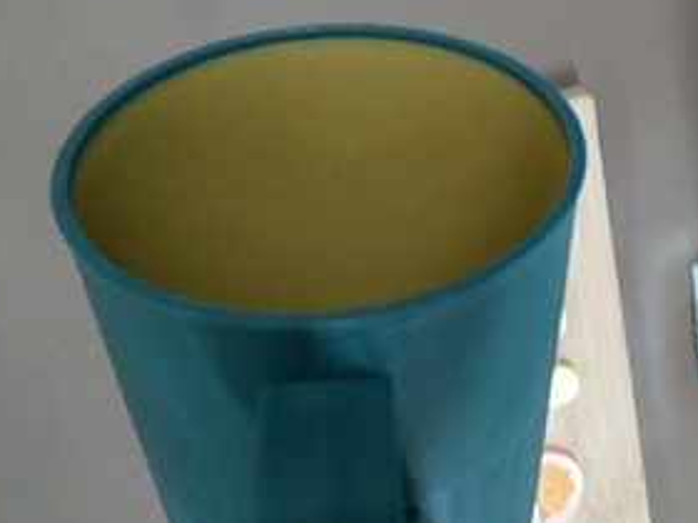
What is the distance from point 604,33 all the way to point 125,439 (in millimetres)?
311

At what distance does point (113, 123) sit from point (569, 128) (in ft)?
0.248

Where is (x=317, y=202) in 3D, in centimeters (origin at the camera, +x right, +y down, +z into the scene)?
(-0.6, -1.2, 19.8)

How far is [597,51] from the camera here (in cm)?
46.5

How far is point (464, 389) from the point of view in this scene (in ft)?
0.439

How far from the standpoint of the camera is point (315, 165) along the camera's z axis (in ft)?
0.633

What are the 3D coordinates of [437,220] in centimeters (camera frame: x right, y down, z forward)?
(1.8, -0.8, 19.1)

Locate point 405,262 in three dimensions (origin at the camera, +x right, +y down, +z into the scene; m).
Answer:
(0.012, 0.000, 0.202)

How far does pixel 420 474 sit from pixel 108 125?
7.7 cm

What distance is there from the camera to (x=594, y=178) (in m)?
0.477

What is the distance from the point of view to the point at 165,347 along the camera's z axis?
0.414ft

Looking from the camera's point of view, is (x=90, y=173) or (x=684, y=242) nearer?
(x=90, y=173)

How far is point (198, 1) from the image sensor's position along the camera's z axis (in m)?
0.418

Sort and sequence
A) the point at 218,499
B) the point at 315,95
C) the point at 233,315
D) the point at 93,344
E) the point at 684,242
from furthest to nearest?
the point at 684,242 > the point at 93,344 > the point at 315,95 > the point at 218,499 > the point at 233,315

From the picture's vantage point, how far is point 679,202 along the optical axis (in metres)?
0.506

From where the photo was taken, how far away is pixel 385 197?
195 mm

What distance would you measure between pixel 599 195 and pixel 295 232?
12.25 inches

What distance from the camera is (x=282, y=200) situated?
0.644 ft

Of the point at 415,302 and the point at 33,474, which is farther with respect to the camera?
the point at 33,474

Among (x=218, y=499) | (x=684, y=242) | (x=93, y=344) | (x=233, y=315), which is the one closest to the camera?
(x=233, y=315)

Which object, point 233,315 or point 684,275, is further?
point 684,275

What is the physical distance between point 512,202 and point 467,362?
49mm

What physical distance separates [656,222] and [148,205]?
38.6 cm
